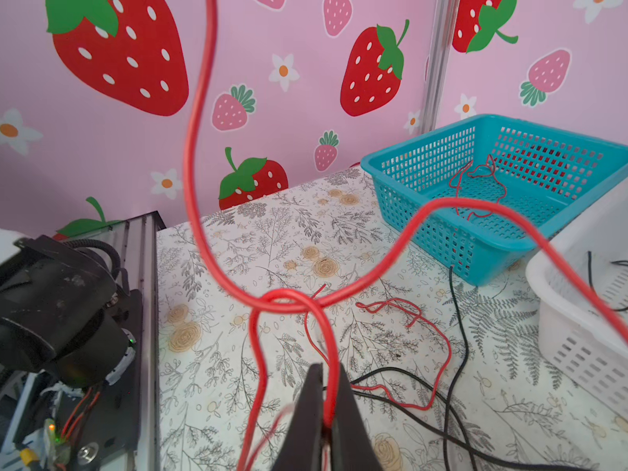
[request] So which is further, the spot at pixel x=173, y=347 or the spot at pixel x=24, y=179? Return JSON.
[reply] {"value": "spot at pixel x=24, y=179"}
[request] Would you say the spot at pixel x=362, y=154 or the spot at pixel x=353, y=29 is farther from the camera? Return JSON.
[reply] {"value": "spot at pixel x=362, y=154"}
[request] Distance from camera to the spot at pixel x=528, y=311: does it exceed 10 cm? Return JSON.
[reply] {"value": true}
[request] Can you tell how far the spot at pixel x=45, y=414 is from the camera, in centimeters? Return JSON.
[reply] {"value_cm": 27.3}
